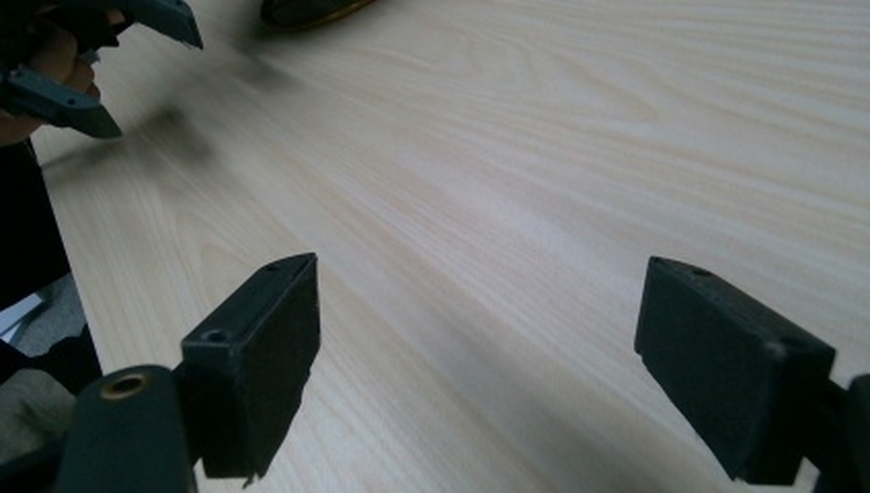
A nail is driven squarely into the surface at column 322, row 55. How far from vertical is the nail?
0 degrees
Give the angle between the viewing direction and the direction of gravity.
39 degrees
